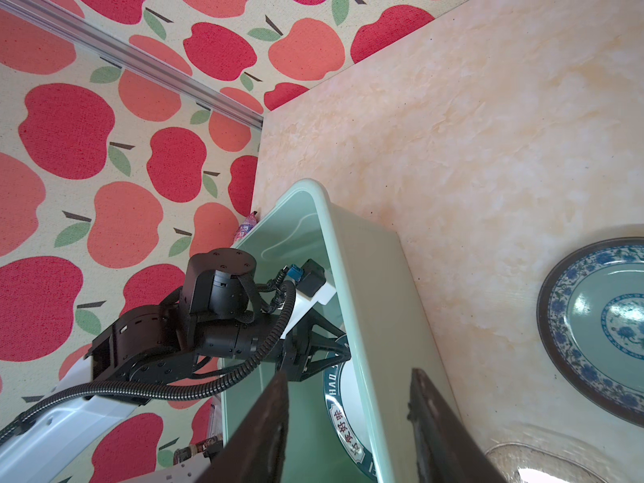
Work out how far the surface at (207, 431) is from the camera's viewpoint. [mm] Tell me briefly.

The depth of the surface at (207, 431) is 821 mm.

Range to the surface at (327, 159) (mm)? Answer in a sentence.

From the viewpoint of this photo, the surface at (327, 159) is 588 mm away.

Judge whether the surface at (614, 404) lies more than 90 mm away from the camera.

yes

Range to the surface at (34, 318) (mm)? Answer in a sentence.

Along the camera's viewing axis, the surface at (34, 318) is 585 mm out.

Which object lies further away from the lens, the surface at (593, 76) or the surface at (48, 159)? Answer in a sentence.

Comparing how far the surface at (593, 76) and the surface at (48, 159) are from the camera, the farther is the surface at (48, 159).

Now find how far the surface at (34, 318) is from the surface at (327, 159). [mm] Answer in a sentence.

The Euclidean distance from the surface at (327, 159) to the surface at (34, 318) measures 651 mm.

the depth at the surface at (117, 110) (mm)? Answer in a sentence.

In this image, the depth of the surface at (117, 110) is roughly 662 mm.

Find the distance between the surface at (117, 110) and the surface at (614, 404). [mm] Answer in a sentence.

The distance of the surface at (117, 110) from the surface at (614, 404) is about 953 mm.

